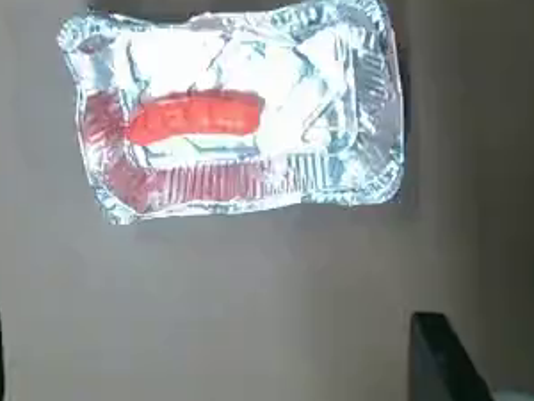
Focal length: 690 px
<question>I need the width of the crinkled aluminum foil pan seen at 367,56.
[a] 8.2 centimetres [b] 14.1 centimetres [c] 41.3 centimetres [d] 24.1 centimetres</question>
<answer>[b] 14.1 centimetres</answer>
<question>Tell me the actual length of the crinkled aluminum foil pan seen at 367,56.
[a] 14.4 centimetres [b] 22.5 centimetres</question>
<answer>[b] 22.5 centimetres</answer>
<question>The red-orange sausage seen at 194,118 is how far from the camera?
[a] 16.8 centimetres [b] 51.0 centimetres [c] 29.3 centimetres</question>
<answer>[b] 51.0 centimetres</answer>
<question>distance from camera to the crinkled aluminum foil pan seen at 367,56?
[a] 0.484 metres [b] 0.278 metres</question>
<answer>[a] 0.484 metres</answer>
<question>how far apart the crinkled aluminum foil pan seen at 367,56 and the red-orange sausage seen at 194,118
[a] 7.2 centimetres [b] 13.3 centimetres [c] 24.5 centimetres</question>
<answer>[b] 13.3 centimetres</answer>
